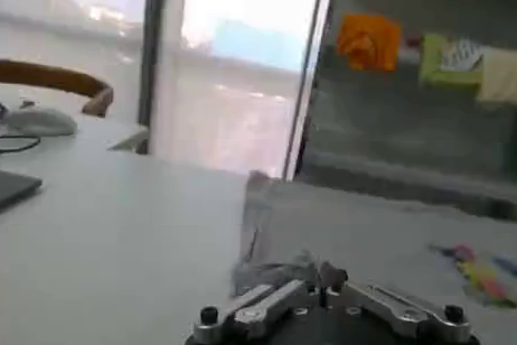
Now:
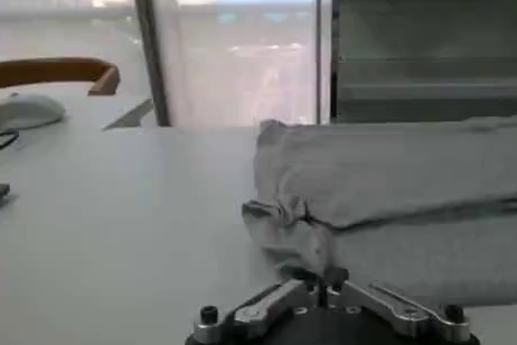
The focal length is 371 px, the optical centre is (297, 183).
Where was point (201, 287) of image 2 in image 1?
[177, 274]
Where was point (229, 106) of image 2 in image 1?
[207, 144]
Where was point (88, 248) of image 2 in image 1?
[100, 236]
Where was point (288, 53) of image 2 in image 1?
[270, 109]
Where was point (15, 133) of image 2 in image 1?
[37, 138]
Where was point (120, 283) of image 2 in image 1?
[122, 262]
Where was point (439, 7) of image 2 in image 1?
[403, 101]
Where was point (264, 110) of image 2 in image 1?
[238, 153]
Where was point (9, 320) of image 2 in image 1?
[49, 270]
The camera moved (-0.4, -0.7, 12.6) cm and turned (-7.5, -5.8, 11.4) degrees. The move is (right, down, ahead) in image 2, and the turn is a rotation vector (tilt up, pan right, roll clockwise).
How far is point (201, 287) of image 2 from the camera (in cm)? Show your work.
Match in image 1: (177, 274)
Lens distortion: small
With the camera's turn undone = (177, 274) rotated by (7.5, 5.8, -11.4) degrees = (234, 240)
Parallax in y = 240 − 287 = -47 px
Pixels from centre = 240 − 183 = 57 px
Depth = (focal length × move down − pixels from centre × move ahead) / parallax = (371 × (-0.7) − 57 × 12.6) / (-47) = (-259.7 − 718.2) / (-47) = -977.9 / (-47) = 20.8 cm
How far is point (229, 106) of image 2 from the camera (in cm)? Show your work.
Match in image 1: (207, 144)
Lens distortion: small
With the camera's turn undone = (207, 144) rotated by (7.5, 5.8, -11.4) degrees = (234, 111)
Parallax in x = 234 − 229 = 5 px, too small to triangulate
Estimated depth ≈ 164.1 cm
